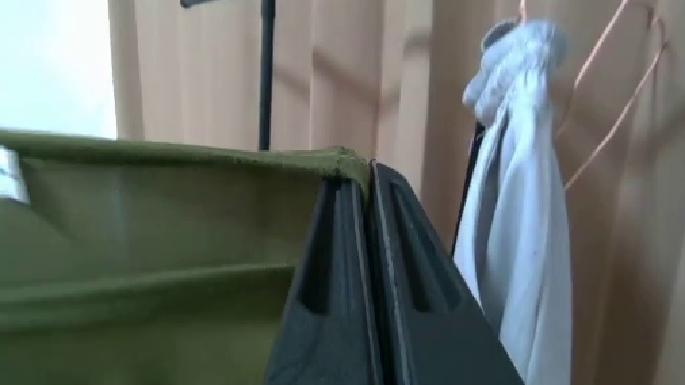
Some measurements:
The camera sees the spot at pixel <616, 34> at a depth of 20 in.
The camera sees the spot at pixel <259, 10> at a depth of 32 in.
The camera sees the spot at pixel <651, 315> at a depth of 21 in.
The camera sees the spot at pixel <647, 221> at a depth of 21 in.
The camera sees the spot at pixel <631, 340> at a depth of 22 in.
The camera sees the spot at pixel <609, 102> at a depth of 21 in.
